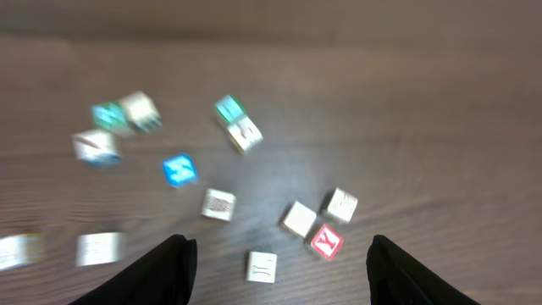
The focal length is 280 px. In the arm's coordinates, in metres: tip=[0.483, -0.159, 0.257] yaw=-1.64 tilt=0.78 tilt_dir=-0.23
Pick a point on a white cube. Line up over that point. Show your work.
White cube: at (262, 261)
Where the gripper would land: (237, 244)
Offset right in the picture ≈ 0.027 m
Offset up in the picture ≈ -0.017 m
Picture right, in the arm's axes = (cos(yaw), sin(yaw)) = (cos(-1.64), sin(-1.64)) = (-0.069, -0.998)
Picture up, in the arm's axes = (-sin(yaw), cos(yaw)) = (0.998, -0.069)
Move = offset right · picture right + offset up · picture up = 0.027 · (-0.069, -0.998) + (-0.017) · (0.998, -0.069) = (-0.019, -0.026) m
Target = tip + move = (0.483, -0.159) + (-0.019, -0.026) = (0.464, -0.185) m
Distance to move = √((-0.019)² + (-0.026)²) = 0.032 m
Lined up before moving (within 0.02 m)? 0.032 ≥ 0.02, so no
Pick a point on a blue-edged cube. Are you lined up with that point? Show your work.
Blue-edged cube: at (179, 169)
Where the gripper would land: (237, 244)
Offset right in the picture ≈ -0.073 m
Offset up in the picture ≈ 0.085 m
Picture right, in the arm's axes = (cos(yaw), sin(yaw)) = (cos(-1.64), sin(-1.64)) = (-0.069, -0.998)
Picture up, in the arm's axes = (-sin(yaw), cos(yaw)) = (0.998, -0.069)
Move = offset right · picture right + offset up · picture up = -0.073 · (-0.069, -0.998) + 0.085 · (0.998, -0.069) = (0.090, 0.067) m
Target = tip + move = (0.483, -0.159) + (0.090, 0.067) = (0.573, -0.092) m
Distance to move = √(0.090² + 0.067²) = 0.112 m
Lined up (within 0.02 m)? 0.112 ≥ 0.02, so no
